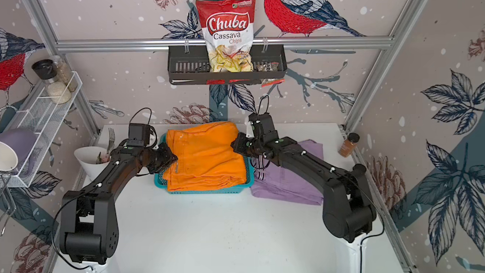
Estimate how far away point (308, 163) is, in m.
0.638
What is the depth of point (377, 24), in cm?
92.1
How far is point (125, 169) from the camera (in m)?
0.631
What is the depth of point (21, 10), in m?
0.811
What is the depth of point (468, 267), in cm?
71.0
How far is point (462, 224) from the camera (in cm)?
72.4
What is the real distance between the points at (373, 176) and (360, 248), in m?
0.637
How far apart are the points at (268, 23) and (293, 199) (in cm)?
63.8
